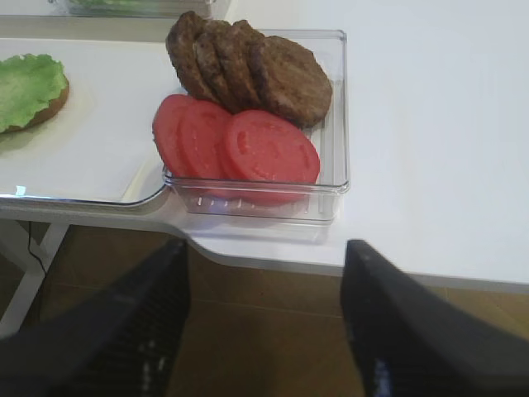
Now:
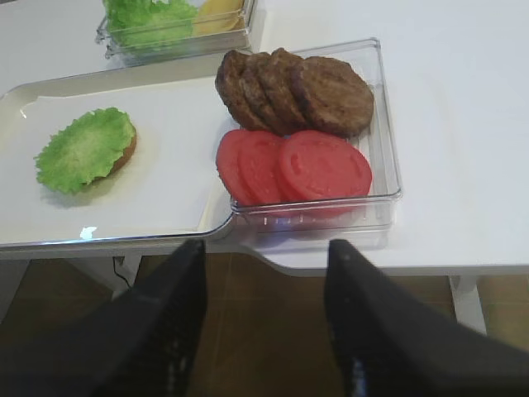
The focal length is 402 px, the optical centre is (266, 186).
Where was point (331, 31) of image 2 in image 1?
[298, 20]
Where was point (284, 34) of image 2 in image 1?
[250, 15]
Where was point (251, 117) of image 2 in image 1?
[201, 85]
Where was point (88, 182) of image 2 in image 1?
[1, 130]
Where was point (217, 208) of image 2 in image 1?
[149, 179]
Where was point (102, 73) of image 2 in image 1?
[42, 17]
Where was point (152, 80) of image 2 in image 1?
[98, 35]
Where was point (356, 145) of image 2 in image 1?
[308, 136]
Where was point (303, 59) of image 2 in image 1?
[266, 36]
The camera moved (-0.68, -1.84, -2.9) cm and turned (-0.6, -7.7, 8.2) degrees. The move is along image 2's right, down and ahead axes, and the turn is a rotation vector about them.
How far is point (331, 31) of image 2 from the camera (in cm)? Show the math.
In image 1: (298, 20)
Lens distortion: small
Corrected for the turn = (298, 20) rotated by (0.6, 7.7, -8.2) degrees = (328, 6)
Shift in y = 6 - 31 = -25 px
Pixels from centre = 6 - 186 = -180 px
Depth = (focal length * move down - pixels from centre * move ahead) / shift = (402 * (-1.84) - (-180) * (-2.9)) / (-25) = (-739.68 - 522) / (-25) = -1261.68 / (-25) = 50.5 cm
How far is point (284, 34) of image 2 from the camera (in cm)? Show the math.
In image 1: (250, 15)
Lens distortion: small
Corrected for the turn = (250, 15) rotated by (0.6, 7.7, -8.2) degrees = (279, 10)
Shift in y = 10 - 34 = -24 px
Pixels from centre = 10 - 186 = -176 px
Depth = (focal length * move down - pixels from centre * move ahead) / shift = (402 * (-1.84) - (-176) * (-2.9)) / (-24) = (-739.68 - 510.4) / (-24) = -1250.08 / (-24) = 52.1 cm
